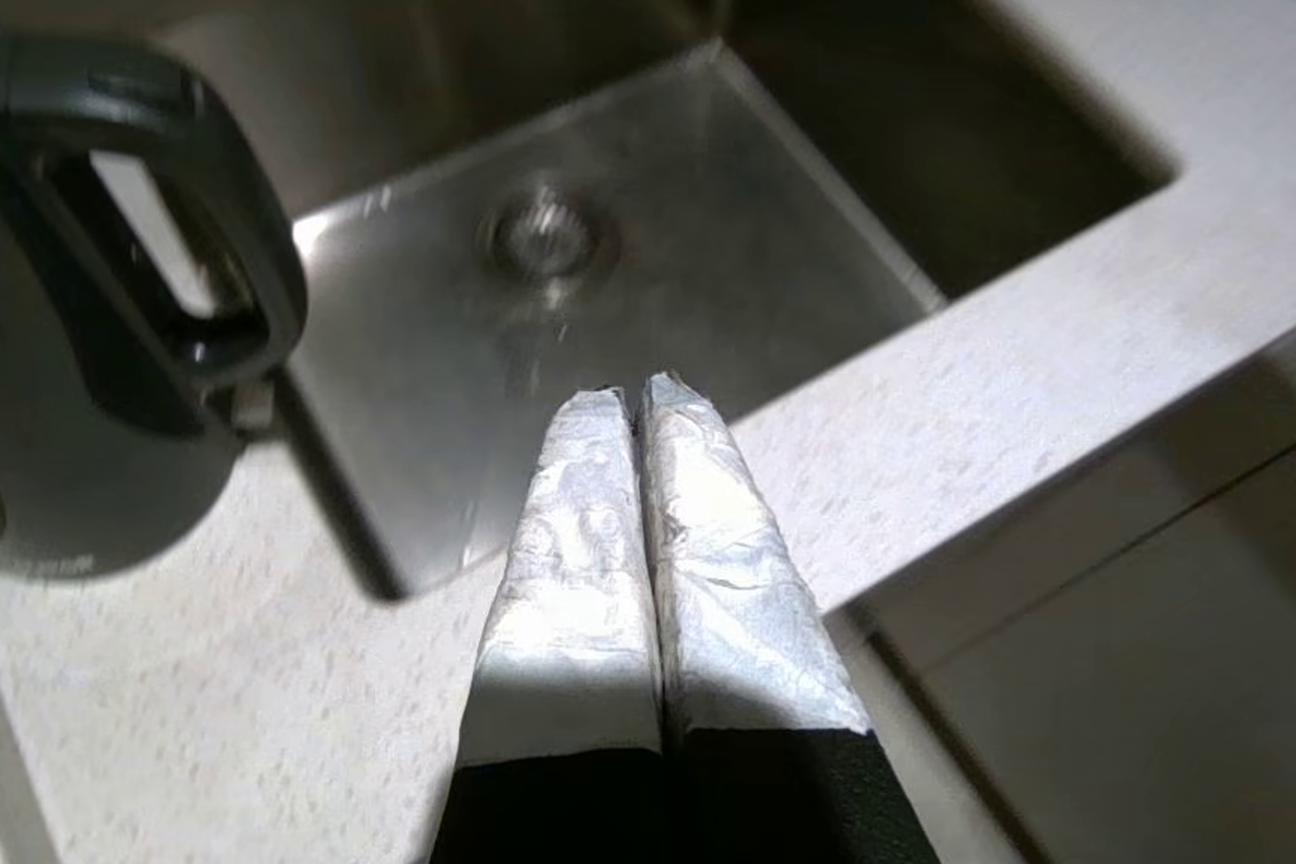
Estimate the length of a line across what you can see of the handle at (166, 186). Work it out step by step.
Real span ≈ 13.0 cm
Edge pixels: (57, 38), (288, 352)
Span in pixels = √((288 − 57)² + (352 − 38)²) = 390 px
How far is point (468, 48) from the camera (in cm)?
68.7
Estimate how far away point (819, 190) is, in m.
0.762
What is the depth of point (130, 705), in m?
0.428
